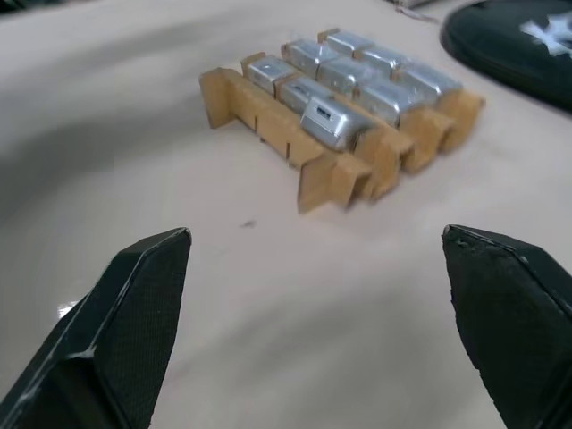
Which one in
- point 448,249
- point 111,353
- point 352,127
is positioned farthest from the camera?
point 352,127

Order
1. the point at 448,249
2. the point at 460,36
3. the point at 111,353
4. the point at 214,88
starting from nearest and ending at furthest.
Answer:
the point at 111,353 < the point at 448,249 < the point at 214,88 < the point at 460,36

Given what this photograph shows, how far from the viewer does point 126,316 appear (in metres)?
0.063

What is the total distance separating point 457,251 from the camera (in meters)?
0.092

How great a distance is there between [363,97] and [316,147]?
66 mm

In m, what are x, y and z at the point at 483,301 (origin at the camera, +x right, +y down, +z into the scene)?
(0.045, 0.020, 0.079)

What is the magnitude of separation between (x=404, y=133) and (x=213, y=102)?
0.162 meters

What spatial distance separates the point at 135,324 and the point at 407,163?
24.3 cm

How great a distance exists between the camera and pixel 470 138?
30.7 cm

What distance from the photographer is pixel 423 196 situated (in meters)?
0.261

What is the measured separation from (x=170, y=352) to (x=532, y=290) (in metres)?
0.076

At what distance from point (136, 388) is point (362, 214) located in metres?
0.206

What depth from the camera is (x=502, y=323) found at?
0.235ft

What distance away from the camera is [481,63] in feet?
1.209

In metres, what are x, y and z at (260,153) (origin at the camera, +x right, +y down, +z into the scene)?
(-0.019, -0.050, 0.300)

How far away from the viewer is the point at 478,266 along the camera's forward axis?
0.081 m

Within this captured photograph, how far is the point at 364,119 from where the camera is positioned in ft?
0.795

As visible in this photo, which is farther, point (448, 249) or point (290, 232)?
point (290, 232)

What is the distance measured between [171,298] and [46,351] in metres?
0.030

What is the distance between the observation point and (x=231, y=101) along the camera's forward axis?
0.316 meters

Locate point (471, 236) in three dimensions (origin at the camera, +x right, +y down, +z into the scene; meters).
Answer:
(0.046, 0.006, 0.086)

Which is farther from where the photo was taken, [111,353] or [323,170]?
[323,170]

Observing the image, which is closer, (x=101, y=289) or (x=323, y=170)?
(x=101, y=289)
